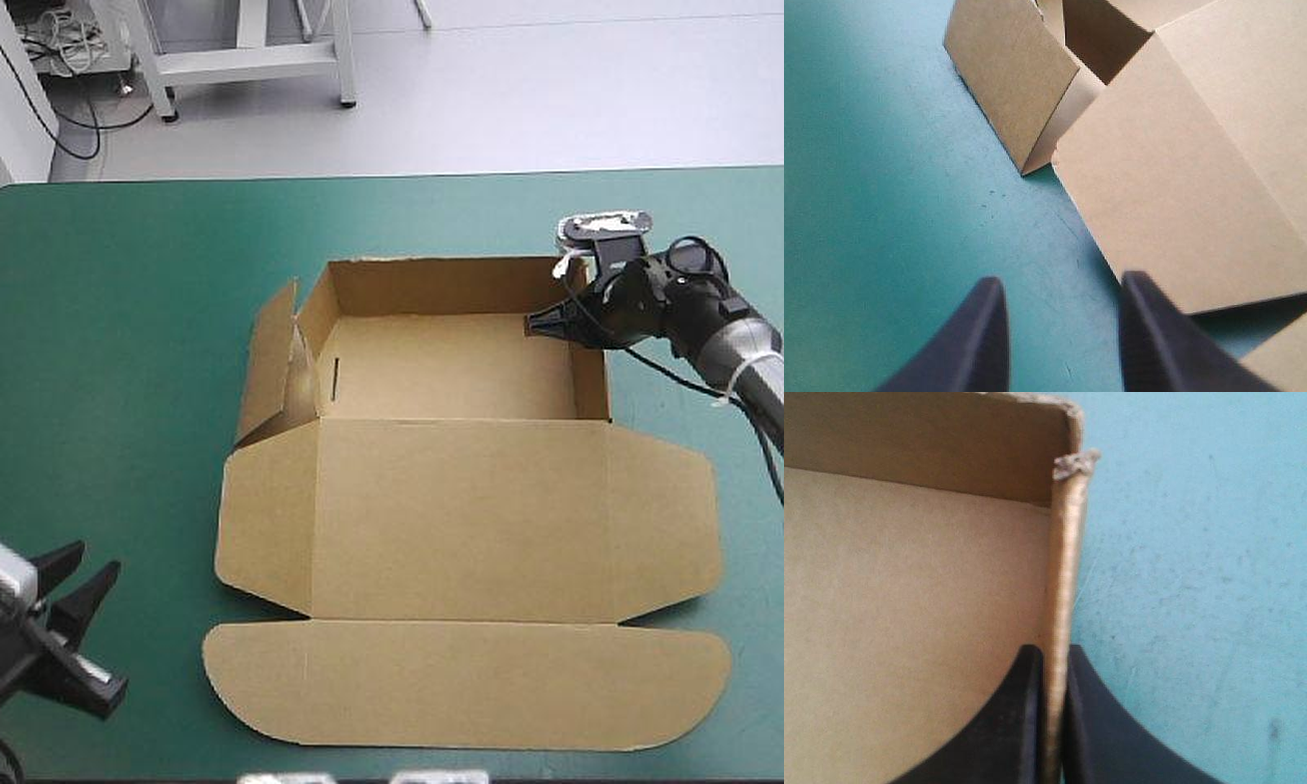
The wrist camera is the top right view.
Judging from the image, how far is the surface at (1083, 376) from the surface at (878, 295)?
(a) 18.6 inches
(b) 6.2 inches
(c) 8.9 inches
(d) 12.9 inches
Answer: (b) 6.2 inches
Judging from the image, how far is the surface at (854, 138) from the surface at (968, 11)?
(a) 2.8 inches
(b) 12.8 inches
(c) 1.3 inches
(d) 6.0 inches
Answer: (d) 6.0 inches
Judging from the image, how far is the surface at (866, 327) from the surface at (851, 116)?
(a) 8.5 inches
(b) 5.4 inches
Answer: (a) 8.5 inches
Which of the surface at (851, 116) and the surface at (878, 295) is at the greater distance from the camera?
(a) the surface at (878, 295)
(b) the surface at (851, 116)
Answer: (b) the surface at (851, 116)
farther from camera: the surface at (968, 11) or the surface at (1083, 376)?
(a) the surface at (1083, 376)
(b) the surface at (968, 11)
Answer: (b) the surface at (968, 11)
